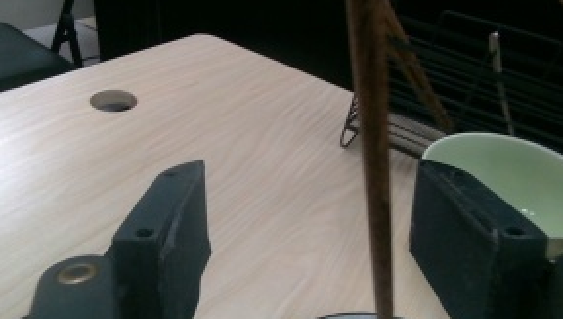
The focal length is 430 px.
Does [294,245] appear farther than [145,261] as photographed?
Yes

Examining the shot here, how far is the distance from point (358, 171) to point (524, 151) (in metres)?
0.149

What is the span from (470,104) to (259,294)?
0.262 m

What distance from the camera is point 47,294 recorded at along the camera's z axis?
0.059 m

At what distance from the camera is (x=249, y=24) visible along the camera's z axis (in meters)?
1.344

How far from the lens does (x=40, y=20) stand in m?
1.552

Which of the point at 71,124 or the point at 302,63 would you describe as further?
the point at 302,63

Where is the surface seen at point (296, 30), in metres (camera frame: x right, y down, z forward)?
(0.043, -0.379, 1.253)

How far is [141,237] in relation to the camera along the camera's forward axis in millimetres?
69

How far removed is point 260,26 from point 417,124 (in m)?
0.921

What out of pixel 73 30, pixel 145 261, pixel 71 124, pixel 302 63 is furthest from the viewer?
pixel 302 63

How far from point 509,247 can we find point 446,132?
0.414 meters

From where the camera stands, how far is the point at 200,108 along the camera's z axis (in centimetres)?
48.0

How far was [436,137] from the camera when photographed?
0.496m

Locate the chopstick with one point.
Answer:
(374,175)

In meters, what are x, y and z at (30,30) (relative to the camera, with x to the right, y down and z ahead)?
(-0.916, -0.471, 1.519)

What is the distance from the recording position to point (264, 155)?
1.399ft

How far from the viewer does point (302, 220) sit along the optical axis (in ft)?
1.180
